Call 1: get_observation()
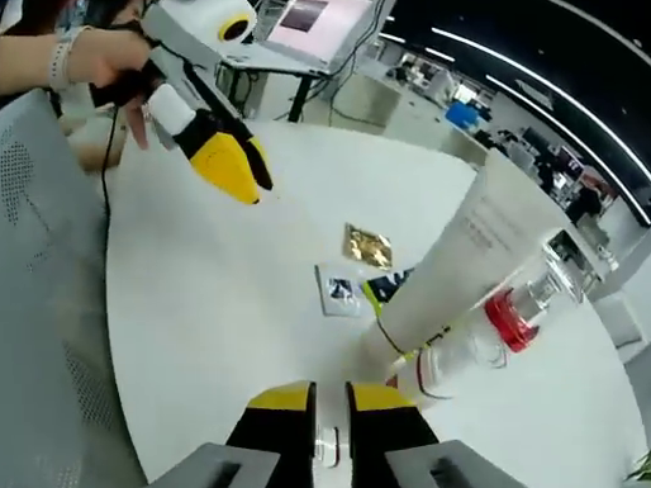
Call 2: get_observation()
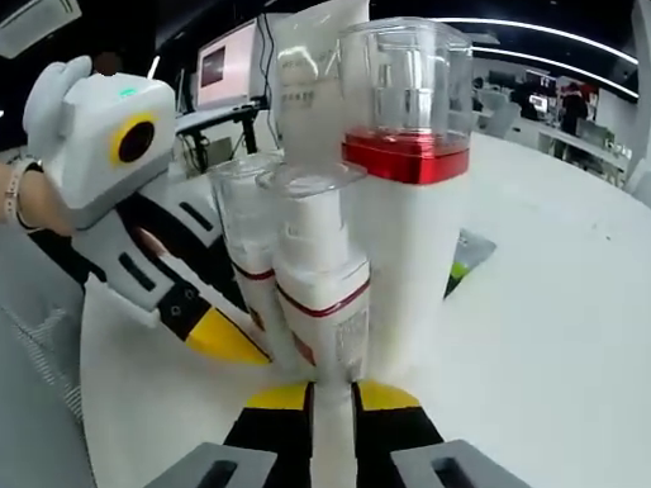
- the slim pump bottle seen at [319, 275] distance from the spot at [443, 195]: 46 millimetres
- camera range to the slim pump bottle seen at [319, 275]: 83 millimetres
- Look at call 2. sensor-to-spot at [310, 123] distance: 110 millimetres
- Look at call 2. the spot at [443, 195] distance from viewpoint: 77 millimetres
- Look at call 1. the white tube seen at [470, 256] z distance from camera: 144 millimetres
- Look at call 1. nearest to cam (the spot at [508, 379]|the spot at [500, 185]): the spot at [500, 185]
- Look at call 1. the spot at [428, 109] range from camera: 2369 millimetres
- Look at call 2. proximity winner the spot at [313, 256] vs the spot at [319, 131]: the spot at [313, 256]
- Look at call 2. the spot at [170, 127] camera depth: 116 millimetres
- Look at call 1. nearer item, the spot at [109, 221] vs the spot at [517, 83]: the spot at [109, 221]
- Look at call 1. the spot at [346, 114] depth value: 3420 millimetres
